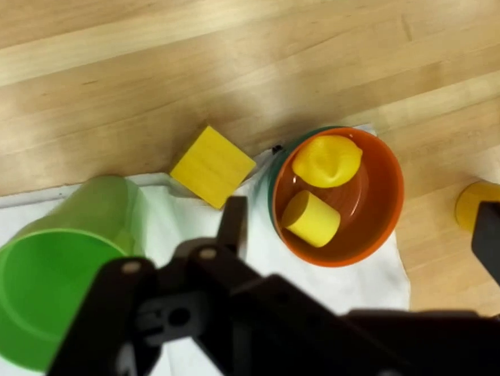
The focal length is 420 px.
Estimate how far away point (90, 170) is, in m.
0.367
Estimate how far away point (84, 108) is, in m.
0.356
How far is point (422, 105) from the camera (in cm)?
43.2
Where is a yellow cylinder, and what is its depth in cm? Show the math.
Location: (315, 222)
Endpoints: (288, 204), (334, 234)
Apparent size = sqrt((334 - 288)^2 + (234 - 204)^2) = 55 px
Physical size: about 5.0 cm
Distance = focal length * physical size / apparent size = 420 * 5.0 / 55 = 38.2 cm
